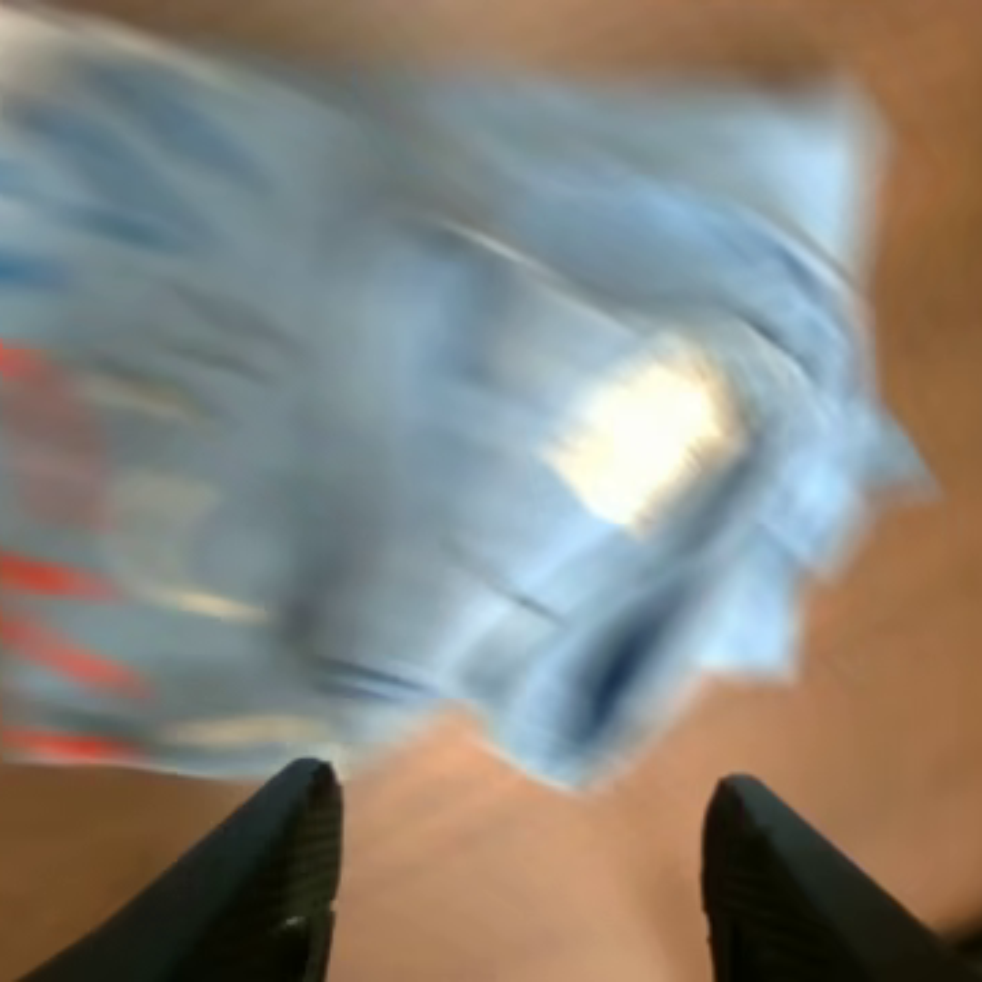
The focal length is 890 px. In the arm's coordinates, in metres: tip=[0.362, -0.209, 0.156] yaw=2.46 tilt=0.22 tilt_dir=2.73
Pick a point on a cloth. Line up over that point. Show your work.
Cloth: pixel (377, 353)
Spot straight below the gripper: (398, 390)
Offset right in the image ≈ -0.005 m
Offset up in the image ≈ 0.010 m
Image right, in the arm's axes = (cos(yaw), sin(yaw)) = (cos(2.46), sin(2.46)) = (-0.777, 0.630)
Image up, in the arm's axes = (-sin(yaw), cos(yaw)) = (-0.630, -0.777)
Move = offset right × image right + offset up × image up = -0.005 × (-0.777, 0.630) + 0.010 × (-0.630, -0.777) = (-0.002, -0.011) m
Goal = tip + move = (0.362, -0.209) + (-0.002, -0.011) = (0.360, -0.220) m
Distance to move = √((-0.002)² + (-0.011)²) = 0.011 m
Lined up before the move (within 0.02 m)? 0.011 < 0.02, so yes
